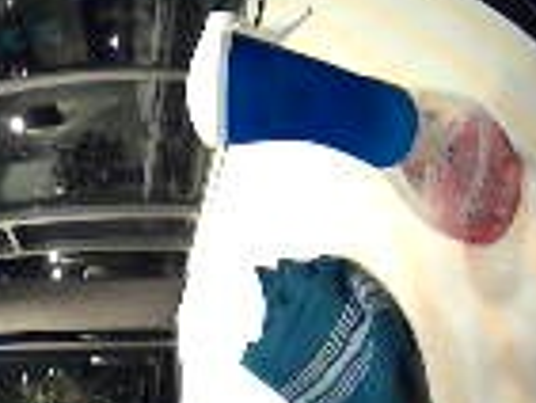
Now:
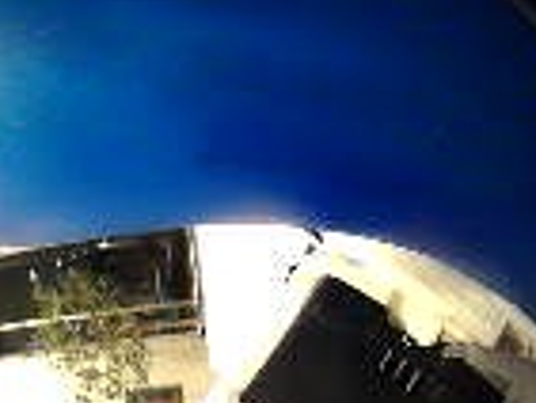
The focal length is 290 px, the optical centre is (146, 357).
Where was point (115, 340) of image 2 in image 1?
out of view
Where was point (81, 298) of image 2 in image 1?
[67, 401]
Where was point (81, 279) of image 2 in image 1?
[71, 384]
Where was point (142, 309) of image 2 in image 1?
out of view
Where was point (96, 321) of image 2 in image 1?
out of view
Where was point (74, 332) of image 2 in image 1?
out of view
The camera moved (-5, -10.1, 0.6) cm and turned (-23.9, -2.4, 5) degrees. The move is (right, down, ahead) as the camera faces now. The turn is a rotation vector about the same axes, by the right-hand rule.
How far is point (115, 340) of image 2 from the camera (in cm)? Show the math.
In image 1: out of view, so can't triangulate
Depth by eye ≈ 249.8 cm
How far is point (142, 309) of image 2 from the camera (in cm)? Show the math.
In image 1: out of view, so can't triangulate
Depth by eye ≈ 340.8 cm
